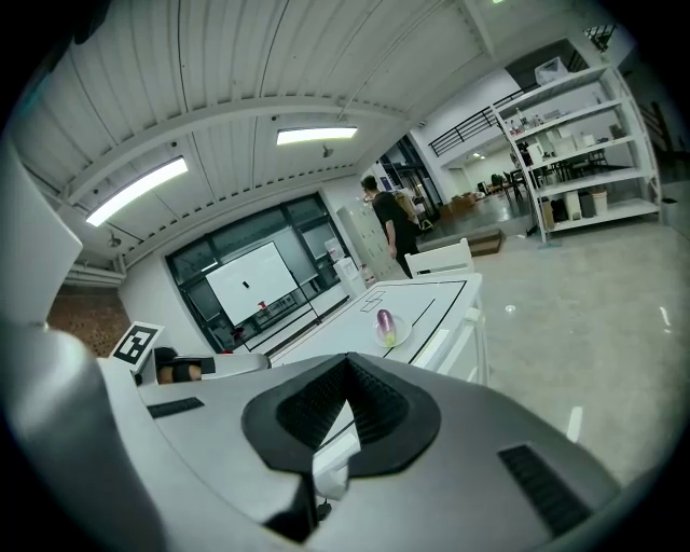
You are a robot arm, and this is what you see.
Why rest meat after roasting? Resting lets the juices settle back into the meat, so it stays moist when sliced.
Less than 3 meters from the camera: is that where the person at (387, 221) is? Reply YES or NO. YES
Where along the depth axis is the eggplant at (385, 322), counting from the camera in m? 0.45
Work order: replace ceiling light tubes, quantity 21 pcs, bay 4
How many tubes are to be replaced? 21 pcs
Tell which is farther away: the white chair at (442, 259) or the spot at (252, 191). spot at (252, 191)
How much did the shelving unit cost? I can't tell the shelving unit's price from a photo.
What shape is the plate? The plate is round.
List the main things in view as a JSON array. ["person", "table", "plate", "purple vegetable", "white chair", "whiteboard", "shelving unit", "ceiling lights", "robot gripper"]
